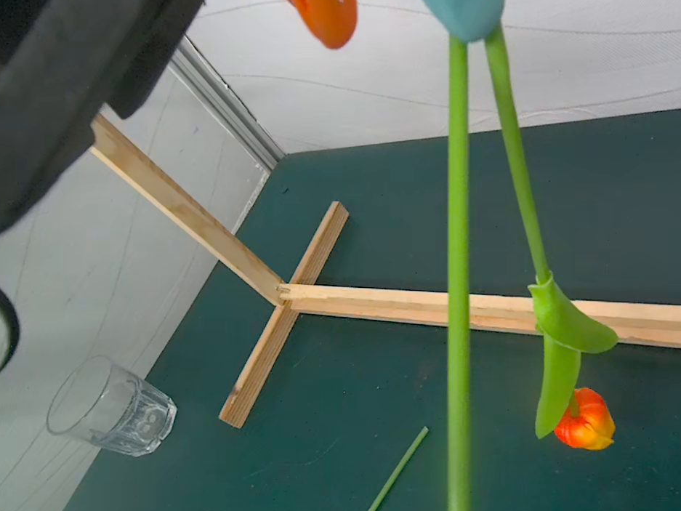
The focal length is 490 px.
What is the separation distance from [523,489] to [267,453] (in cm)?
26.1

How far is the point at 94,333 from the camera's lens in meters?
0.702

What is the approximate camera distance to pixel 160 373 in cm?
67.8

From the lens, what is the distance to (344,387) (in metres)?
0.482

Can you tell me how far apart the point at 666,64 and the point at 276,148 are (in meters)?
0.611

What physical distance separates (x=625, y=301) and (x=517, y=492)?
6.69 inches

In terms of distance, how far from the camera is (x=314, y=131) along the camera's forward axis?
0.825 meters

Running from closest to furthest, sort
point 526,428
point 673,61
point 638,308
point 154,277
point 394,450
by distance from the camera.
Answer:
point 638,308, point 526,428, point 394,450, point 673,61, point 154,277

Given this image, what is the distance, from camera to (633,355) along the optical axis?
331 millimetres

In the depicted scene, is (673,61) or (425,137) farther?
(425,137)

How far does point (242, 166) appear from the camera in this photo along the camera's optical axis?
852 millimetres

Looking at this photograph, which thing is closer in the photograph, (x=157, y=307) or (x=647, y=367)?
(x=647, y=367)

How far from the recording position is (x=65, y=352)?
68.0 centimetres

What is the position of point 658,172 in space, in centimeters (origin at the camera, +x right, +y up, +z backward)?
(30.0, 7.5, -41.9)

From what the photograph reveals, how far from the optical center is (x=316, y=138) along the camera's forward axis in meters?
0.832

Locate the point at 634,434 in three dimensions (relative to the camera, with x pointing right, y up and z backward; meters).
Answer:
(0.204, -0.116, -0.298)

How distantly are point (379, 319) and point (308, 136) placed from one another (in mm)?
423
